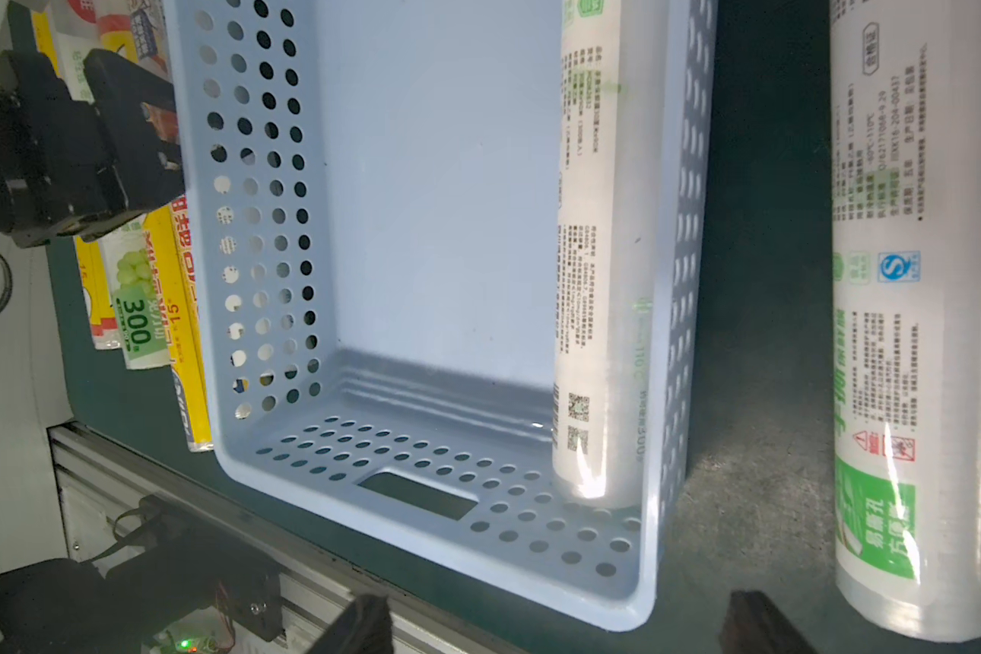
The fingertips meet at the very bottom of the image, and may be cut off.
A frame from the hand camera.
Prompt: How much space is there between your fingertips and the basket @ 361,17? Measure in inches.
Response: 12.4 inches

